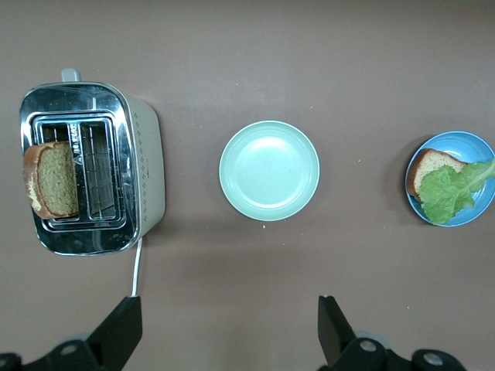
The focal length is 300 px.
Which way along the image's horizontal axis does the lettuce need to go to meet the bread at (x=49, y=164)? Reply with left or right.
left

To end up at the bread, should the blue plate at (x=268, y=171) be nudged left or right?
left

Relative to the blue plate at (x=268, y=171), which way is the toaster in the photo: right or left?
left

Is the blue plate at (x=268, y=171) thinner than 30cm across? True or false?
true

To head to the toaster, should the lettuce move down or up in the image?
up

Would you say the blue plate at (x=268, y=171) is farther from the viewer than the toaster, or closer to the viewer?
farther

